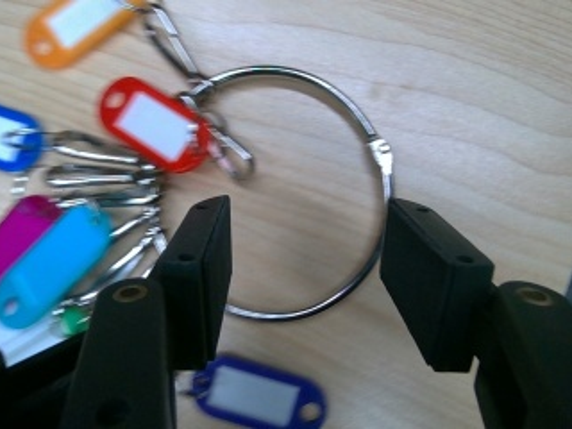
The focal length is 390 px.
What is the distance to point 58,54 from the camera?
0.446 ft

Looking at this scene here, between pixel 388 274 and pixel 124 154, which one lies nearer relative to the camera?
pixel 388 274

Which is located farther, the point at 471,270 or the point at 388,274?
the point at 388,274

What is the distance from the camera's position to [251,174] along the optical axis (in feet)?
0.454

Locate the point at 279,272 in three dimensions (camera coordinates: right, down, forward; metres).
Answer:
(-0.002, 0.020, 0.137)

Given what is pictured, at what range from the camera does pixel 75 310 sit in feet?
0.420

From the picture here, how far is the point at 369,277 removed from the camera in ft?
0.453

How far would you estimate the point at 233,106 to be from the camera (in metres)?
0.139

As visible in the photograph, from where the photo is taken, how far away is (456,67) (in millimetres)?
142

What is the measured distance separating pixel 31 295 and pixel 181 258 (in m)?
0.080

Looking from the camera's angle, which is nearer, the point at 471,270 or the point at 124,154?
the point at 471,270

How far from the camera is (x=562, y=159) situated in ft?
0.466

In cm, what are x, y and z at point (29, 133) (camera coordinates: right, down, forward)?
(-9.0, -2.9, 13.4)

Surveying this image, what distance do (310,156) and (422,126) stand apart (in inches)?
1.66

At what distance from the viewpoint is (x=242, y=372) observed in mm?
133

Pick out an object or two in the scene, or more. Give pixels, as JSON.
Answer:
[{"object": "key ring", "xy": [301, 192]}]

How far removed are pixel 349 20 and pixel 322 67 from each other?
0.020 metres
